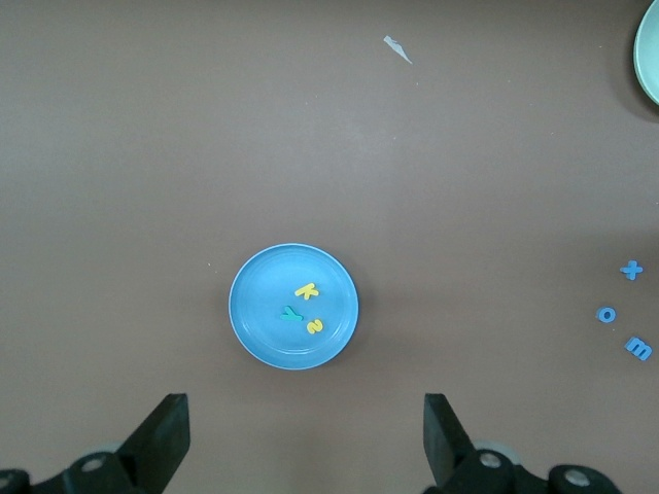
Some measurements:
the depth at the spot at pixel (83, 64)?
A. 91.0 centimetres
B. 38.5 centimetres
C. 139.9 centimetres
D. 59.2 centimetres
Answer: D
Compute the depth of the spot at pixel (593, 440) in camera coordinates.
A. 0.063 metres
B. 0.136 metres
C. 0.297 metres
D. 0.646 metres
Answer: D
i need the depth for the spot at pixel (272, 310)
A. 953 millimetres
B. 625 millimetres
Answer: B
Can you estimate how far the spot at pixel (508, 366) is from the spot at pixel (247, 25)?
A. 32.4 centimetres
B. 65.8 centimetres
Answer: B
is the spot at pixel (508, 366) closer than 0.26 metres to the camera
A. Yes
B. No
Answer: B
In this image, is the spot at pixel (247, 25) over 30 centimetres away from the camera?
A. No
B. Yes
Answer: B
